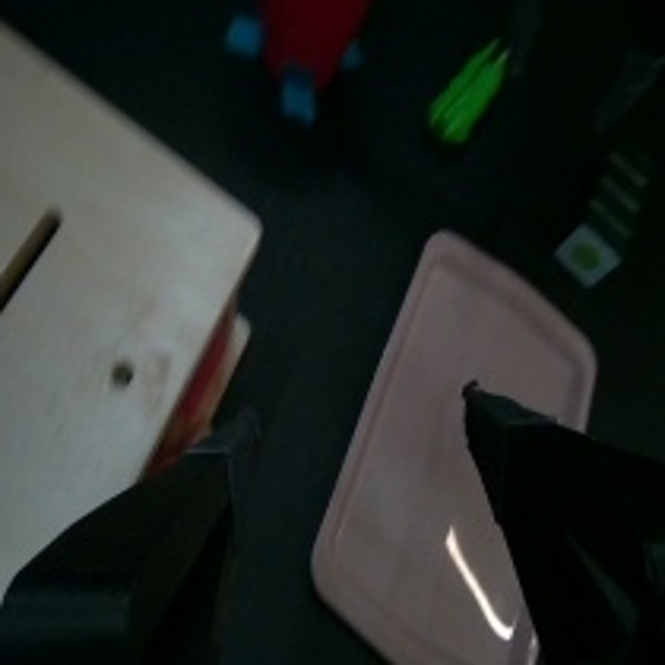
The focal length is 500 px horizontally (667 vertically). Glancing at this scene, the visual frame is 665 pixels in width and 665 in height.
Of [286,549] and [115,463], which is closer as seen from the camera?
[115,463]

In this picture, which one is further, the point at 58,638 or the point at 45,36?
the point at 45,36

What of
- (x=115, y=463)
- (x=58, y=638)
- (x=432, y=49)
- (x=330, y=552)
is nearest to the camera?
(x=58, y=638)

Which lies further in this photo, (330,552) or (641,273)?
(641,273)

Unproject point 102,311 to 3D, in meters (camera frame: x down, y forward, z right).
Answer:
(-0.006, 0.207, -0.094)

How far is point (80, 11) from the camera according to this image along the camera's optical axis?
0.38 meters

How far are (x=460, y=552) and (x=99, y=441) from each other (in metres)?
0.23

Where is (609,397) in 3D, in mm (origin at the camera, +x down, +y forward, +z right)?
(39, 382, 219)

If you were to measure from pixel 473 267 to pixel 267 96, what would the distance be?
0.613 ft

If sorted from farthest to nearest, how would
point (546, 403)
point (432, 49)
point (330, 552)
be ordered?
point (432, 49) > point (546, 403) > point (330, 552)

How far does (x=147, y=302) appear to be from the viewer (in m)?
0.21

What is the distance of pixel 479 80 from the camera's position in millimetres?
395

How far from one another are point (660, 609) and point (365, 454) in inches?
10.21

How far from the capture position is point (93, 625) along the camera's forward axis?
6.9 centimetres

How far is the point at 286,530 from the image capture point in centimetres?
30.7

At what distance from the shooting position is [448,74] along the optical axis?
433 mm

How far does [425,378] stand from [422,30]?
0.799ft

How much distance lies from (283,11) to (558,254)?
257 mm

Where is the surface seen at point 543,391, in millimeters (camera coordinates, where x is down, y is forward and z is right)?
(33, 365, 158)

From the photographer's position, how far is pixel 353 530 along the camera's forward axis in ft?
1.02

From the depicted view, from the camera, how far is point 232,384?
324mm

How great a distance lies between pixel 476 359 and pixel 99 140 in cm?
26.3

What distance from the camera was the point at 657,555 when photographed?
0.07m
